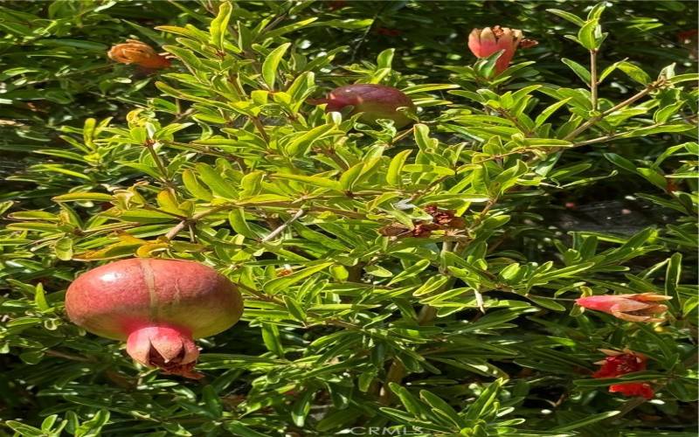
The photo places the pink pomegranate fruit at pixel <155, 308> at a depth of 27.7 inches.
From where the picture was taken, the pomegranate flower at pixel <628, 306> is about 31.9 inches away.
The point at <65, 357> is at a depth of 39.0 inches.
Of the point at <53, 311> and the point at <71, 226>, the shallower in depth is the point at <71, 226>.
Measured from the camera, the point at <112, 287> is 27.7 inches away.
